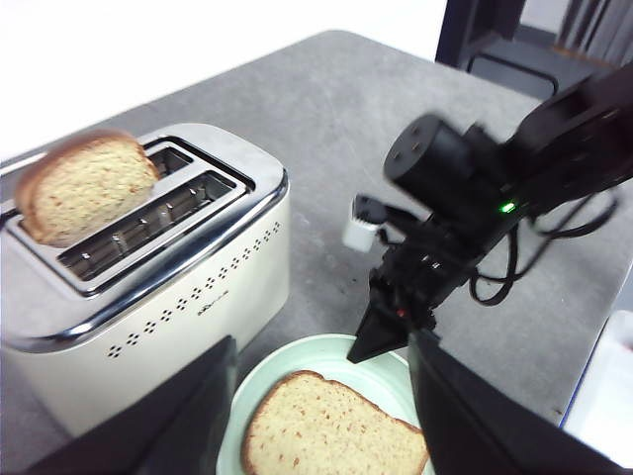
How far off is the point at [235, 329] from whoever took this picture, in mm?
422
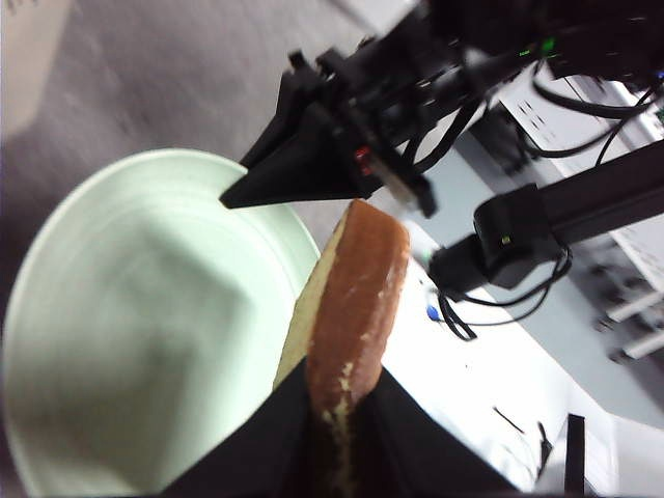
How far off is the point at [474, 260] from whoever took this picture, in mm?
517
